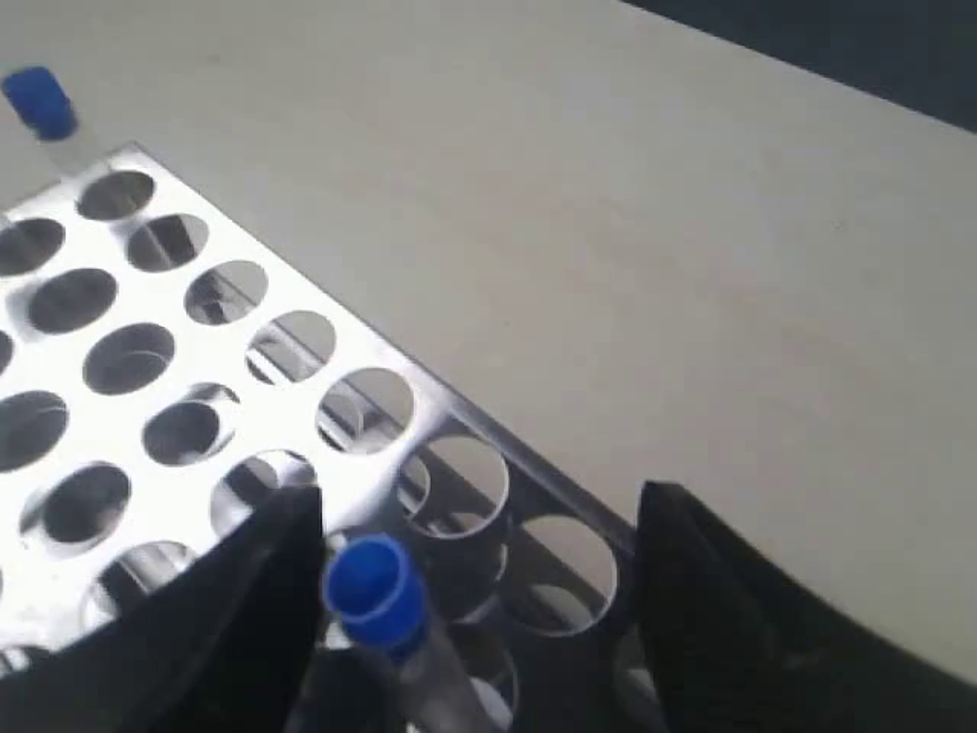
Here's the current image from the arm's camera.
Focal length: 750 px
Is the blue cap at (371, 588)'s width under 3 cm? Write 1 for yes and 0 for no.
1
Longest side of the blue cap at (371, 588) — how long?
~1.6 cm.
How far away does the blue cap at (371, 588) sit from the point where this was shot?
~10.1 cm.
